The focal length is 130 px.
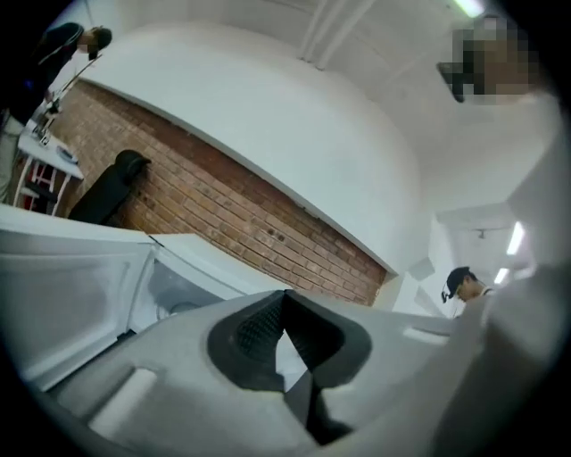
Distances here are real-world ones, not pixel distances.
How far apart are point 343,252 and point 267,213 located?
0.607 meters

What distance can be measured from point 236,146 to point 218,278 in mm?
640

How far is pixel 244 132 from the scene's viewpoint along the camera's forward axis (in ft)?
2.035

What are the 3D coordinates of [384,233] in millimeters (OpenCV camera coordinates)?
(759, 51, 902)

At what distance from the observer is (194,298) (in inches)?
15.27

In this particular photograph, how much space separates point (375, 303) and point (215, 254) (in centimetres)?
135.2

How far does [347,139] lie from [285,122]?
48.2 centimetres

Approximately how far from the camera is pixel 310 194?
71.6 centimetres

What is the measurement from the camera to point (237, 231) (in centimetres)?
71.3

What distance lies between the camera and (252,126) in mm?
633

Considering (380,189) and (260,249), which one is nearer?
(260,249)

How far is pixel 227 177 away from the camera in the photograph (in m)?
0.708

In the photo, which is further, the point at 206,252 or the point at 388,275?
the point at 388,275

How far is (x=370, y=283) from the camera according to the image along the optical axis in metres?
1.000

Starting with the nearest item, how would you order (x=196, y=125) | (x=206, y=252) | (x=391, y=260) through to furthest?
(x=206, y=252), (x=196, y=125), (x=391, y=260)

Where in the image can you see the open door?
[62, 303]

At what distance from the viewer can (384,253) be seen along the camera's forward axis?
89.2 cm

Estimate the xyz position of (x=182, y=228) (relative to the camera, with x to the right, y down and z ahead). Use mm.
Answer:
(-554, 7, 620)
